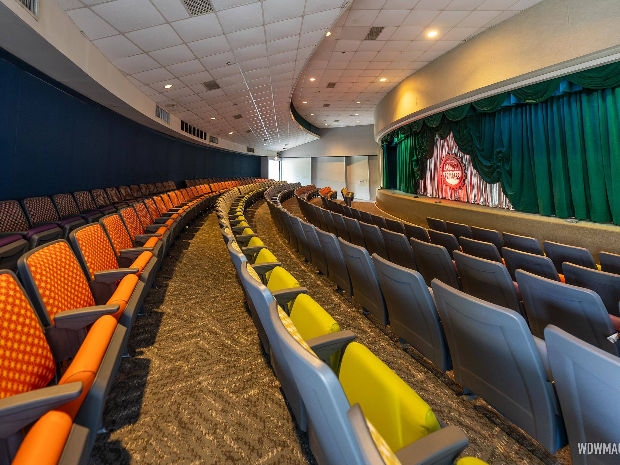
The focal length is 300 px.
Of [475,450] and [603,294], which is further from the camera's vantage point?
[603,294]

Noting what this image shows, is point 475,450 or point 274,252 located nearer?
point 475,450

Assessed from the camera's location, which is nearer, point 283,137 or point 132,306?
point 132,306

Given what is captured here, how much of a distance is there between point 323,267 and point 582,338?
6.93ft

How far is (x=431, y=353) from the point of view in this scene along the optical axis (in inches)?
64.4

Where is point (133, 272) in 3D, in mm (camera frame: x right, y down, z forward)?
(-1177, 269, 2057)

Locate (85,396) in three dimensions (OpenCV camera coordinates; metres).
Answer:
(-0.72, 0.53, 0.99)

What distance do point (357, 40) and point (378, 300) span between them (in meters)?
5.54

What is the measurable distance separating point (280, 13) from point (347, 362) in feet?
15.3

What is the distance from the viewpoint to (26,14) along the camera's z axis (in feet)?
10.1

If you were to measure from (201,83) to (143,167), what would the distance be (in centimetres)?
345

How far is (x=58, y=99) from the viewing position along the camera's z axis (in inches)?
199

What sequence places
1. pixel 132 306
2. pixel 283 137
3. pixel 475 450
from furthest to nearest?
pixel 283 137 → pixel 132 306 → pixel 475 450

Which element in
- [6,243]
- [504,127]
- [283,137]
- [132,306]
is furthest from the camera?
[283,137]

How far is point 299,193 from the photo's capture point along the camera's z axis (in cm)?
1180

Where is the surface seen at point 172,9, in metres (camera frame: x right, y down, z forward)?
(-1.68, -2.74, 3.74)

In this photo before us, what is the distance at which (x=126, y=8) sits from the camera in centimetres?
360

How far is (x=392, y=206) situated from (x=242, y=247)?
7580mm

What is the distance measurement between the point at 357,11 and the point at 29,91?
16.3ft

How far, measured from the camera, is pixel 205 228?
628 centimetres

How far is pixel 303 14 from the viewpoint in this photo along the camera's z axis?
4.25m

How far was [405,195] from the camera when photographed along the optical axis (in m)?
10.3

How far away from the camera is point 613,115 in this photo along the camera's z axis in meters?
3.94
